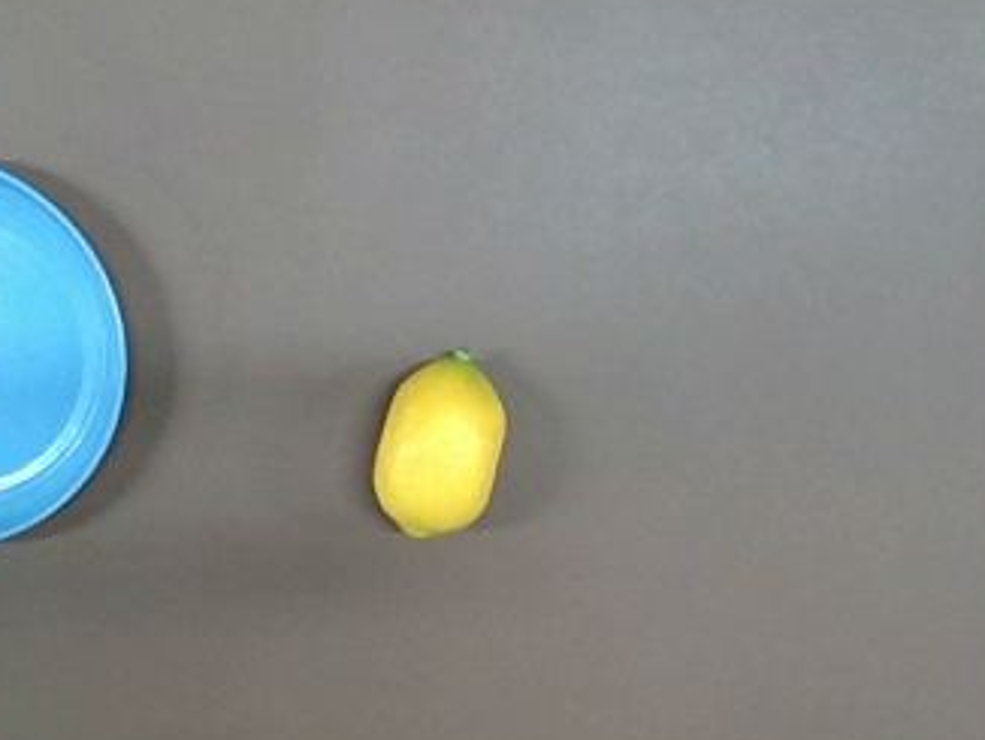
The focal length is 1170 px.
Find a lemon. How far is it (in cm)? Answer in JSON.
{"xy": [439, 445], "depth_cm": 54.3}
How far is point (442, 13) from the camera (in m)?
0.57
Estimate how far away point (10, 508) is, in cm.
59.2
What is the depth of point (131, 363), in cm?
60.3
